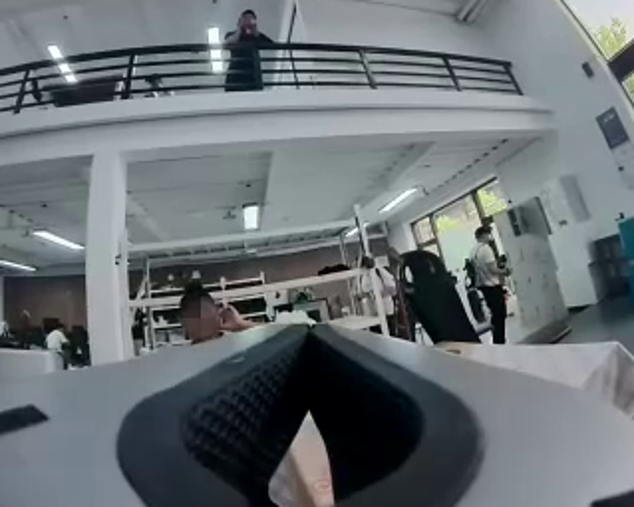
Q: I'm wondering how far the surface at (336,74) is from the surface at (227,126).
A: I get 151.9cm.
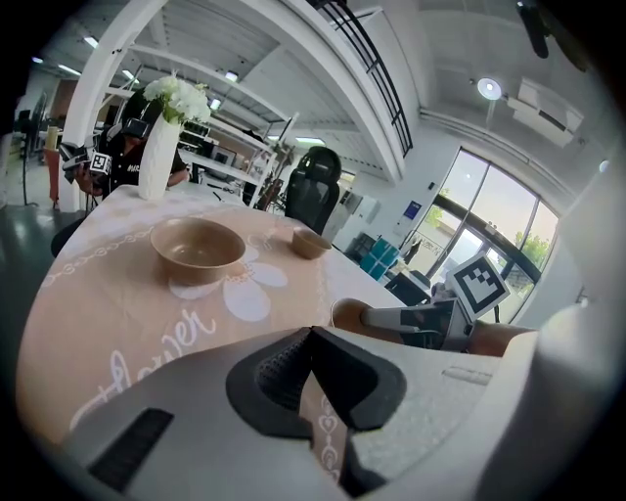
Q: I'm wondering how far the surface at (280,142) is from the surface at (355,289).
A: I get 183.0cm.
